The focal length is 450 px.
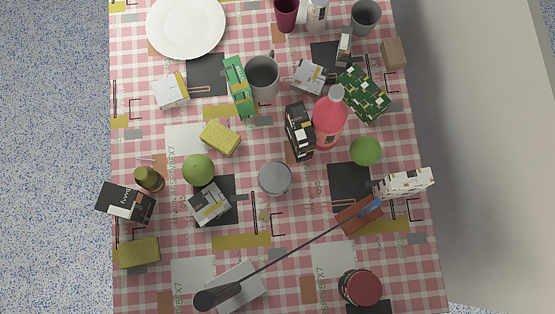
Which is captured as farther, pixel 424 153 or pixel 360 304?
pixel 424 153

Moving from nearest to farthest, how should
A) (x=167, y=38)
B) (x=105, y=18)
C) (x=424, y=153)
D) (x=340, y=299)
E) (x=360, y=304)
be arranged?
(x=360, y=304)
(x=340, y=299)
(x=167, y=38)
(x=424, y=153)
(x=105, y=18)

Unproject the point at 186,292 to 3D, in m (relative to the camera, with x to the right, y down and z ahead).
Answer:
(-0.215, 0.322, 1.054)

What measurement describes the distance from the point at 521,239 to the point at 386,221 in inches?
11.56

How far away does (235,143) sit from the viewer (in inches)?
43.72

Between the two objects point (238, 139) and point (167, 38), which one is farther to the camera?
point (167, 38)

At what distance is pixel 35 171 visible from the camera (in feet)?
6.521

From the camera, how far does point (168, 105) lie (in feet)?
3.776

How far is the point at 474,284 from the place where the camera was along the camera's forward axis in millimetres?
1153

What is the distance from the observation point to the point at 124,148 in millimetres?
1142

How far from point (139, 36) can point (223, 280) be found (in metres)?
0.691

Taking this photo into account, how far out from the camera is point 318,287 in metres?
1.054

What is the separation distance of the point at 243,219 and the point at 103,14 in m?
1.578

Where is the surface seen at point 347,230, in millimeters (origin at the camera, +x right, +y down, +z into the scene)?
(168, 177, 1071)

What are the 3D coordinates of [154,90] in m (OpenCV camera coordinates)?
(-0.317, -0.172, 1.151)

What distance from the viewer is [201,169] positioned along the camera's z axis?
1053 mm

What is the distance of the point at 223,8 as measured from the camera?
4.061 ft

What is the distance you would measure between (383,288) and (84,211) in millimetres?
1409

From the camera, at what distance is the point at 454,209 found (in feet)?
4.042

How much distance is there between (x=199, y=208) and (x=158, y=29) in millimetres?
512

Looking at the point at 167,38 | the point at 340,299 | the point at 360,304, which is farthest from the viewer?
the point at 167,38

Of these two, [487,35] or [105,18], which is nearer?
[487,35]

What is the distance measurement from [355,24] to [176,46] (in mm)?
480
